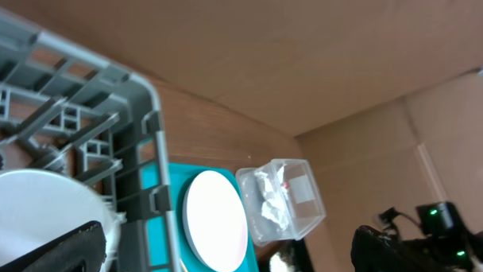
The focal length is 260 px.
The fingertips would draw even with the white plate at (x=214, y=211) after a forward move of 31.8 centimetres.
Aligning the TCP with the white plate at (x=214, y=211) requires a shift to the left.
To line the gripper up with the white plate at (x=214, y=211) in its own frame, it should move 3.0 centimetres to the left and 26.2 centimetres down.
